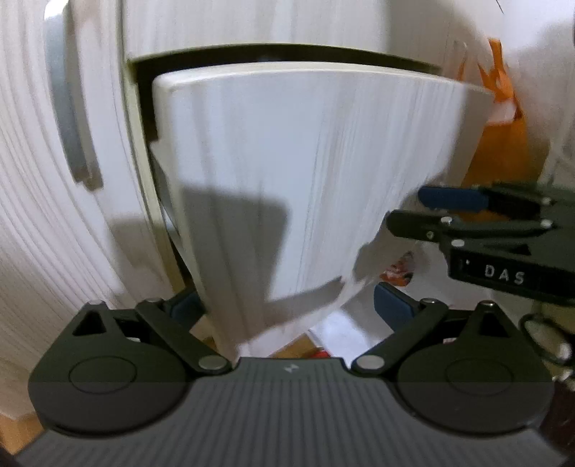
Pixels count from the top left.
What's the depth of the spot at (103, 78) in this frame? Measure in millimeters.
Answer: 91
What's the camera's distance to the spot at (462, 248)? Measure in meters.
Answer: 0.117
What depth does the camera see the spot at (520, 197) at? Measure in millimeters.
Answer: 141
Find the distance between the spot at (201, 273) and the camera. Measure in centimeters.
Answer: 10.6
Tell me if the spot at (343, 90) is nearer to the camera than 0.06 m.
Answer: no
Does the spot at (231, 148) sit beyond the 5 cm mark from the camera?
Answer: yes
